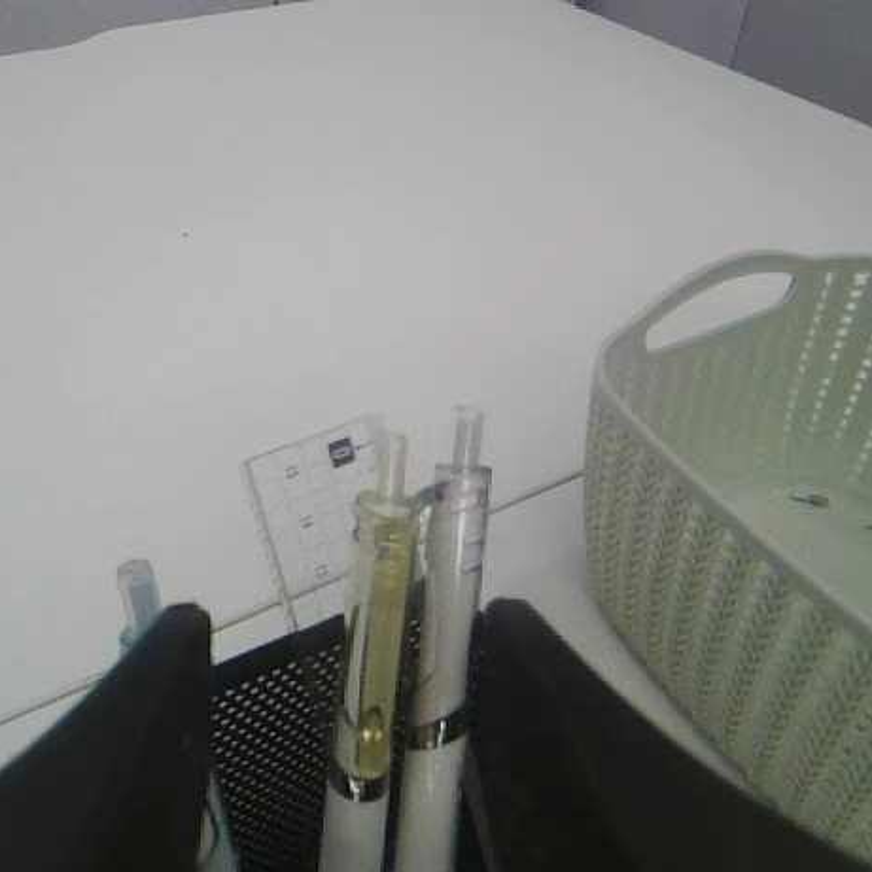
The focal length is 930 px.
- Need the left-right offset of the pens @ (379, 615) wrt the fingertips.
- Right by 6 mm.
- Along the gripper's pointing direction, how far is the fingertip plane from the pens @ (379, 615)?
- 36 mm.
